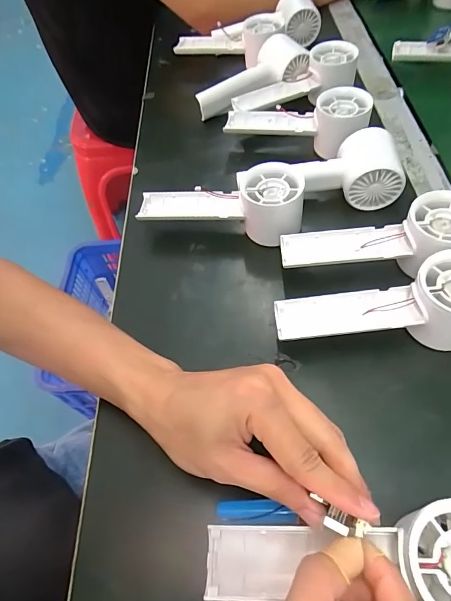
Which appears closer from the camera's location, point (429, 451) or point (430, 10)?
point (429, 451)

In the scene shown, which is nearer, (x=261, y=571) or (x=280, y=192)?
(x=261, y=571)

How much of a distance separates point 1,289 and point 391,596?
1.054 feet

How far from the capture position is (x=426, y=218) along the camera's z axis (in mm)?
311

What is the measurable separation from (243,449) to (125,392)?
0.278 feet

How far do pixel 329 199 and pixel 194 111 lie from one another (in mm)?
329

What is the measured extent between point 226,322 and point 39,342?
150 mm

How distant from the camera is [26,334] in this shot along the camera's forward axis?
1.025 feet

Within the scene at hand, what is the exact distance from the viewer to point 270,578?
21.0 cm

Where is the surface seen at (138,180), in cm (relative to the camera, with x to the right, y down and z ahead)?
(-10.3, -14.3, 46.5)

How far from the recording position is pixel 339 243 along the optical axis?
339 millimetres

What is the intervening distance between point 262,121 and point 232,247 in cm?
16.6

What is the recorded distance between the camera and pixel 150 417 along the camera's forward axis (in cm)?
23.6

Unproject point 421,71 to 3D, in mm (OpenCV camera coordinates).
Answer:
(269, -313, 520)

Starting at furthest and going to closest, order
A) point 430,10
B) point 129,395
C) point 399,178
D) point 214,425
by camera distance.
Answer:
point 430,10 → point 399,178 → point 129,395 → point 214,425

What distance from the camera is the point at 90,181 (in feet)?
3.576

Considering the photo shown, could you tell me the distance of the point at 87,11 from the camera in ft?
2.021

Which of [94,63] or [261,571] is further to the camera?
[94,63]

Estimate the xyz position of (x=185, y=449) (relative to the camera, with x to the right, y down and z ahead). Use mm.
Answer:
(-22, 84, 220)

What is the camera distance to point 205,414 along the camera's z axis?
20.8 centimetres

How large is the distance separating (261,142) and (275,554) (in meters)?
0.408

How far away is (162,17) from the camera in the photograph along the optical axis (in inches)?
23.49

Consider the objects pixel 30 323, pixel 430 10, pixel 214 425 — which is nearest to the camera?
pixel 214 425
